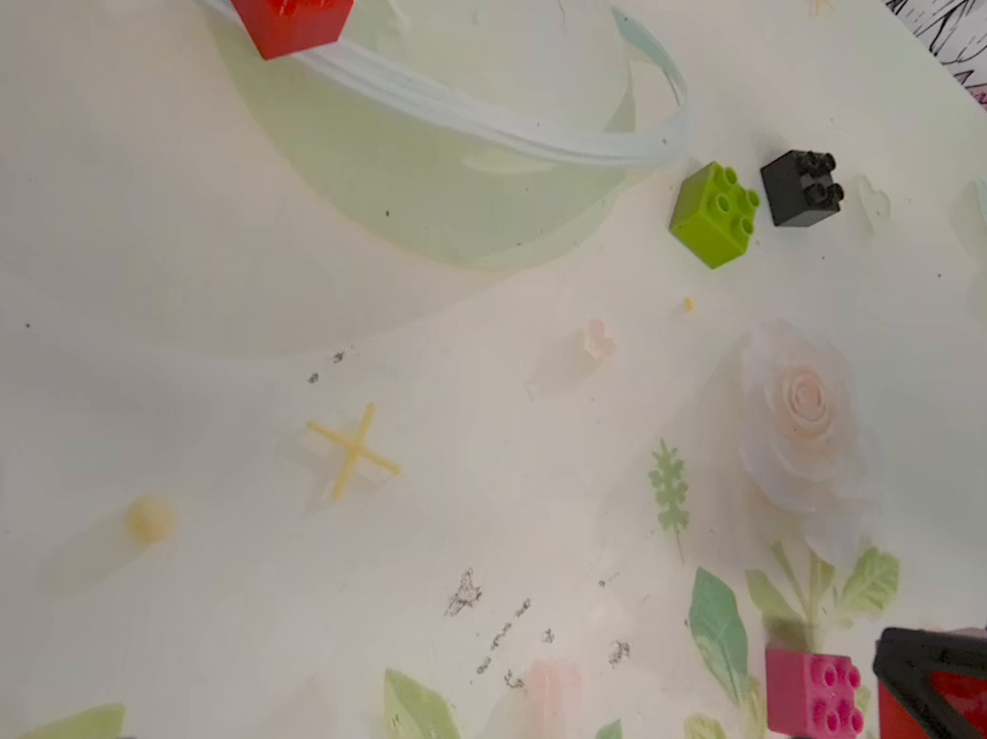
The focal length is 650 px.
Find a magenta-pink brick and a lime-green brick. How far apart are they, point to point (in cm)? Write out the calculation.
Magenta-pink brick: at (811, 685), depth ~ 27.3 cm
Lime-green brick: at (716, 210), depth ~ 29.3 cm
Offset in the image plane ~ 19.7 cm
Depth offset = 29.3 - 27.3 = 2.0 cm
Total distance = sqrt(offset in the image plane**2 + depth offset**2) = sqrt(19.7**2 + 2.0**2) = 19.8 cm
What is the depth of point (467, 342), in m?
0.241
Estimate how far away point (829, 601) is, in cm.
31.3
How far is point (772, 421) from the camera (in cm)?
31.8
